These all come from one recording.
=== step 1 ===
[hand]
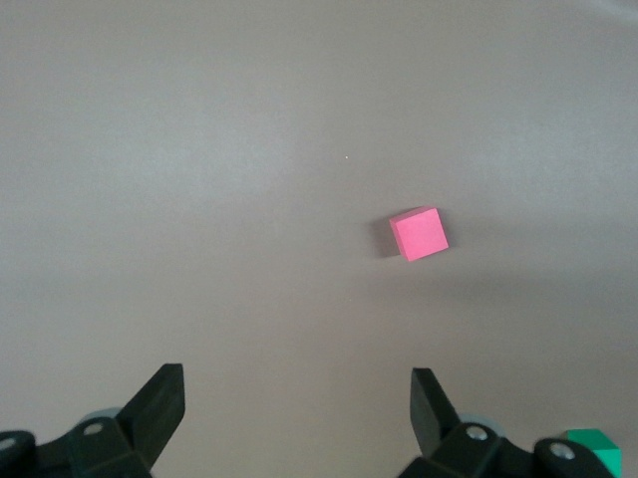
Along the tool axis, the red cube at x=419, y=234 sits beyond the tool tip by 14.7 inches.
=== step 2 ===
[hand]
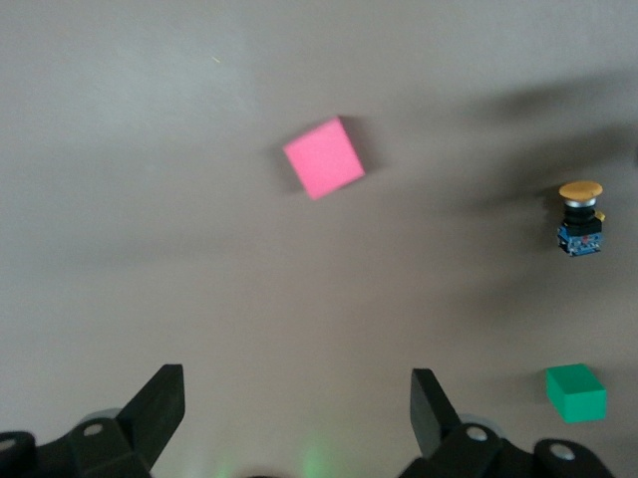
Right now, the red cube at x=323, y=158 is 10.2 inches from the gripper tips.
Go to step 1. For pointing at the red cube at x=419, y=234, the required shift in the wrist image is up.
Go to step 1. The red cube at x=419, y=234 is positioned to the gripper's right.
